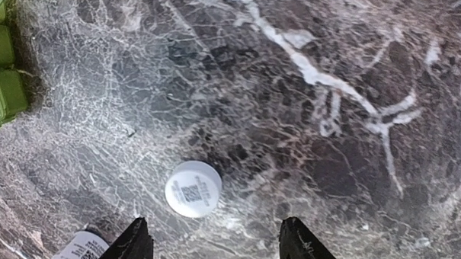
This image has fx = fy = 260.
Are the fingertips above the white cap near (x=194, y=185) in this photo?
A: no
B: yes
A

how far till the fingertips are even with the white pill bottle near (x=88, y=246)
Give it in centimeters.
1.3 cm

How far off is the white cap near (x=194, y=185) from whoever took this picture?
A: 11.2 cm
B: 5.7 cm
A

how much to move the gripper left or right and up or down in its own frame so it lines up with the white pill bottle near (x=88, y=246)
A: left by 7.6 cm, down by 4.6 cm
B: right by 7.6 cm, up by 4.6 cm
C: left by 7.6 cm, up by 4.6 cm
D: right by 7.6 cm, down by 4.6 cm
A

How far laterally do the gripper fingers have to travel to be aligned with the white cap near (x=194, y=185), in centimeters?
Left by 1.0 cm

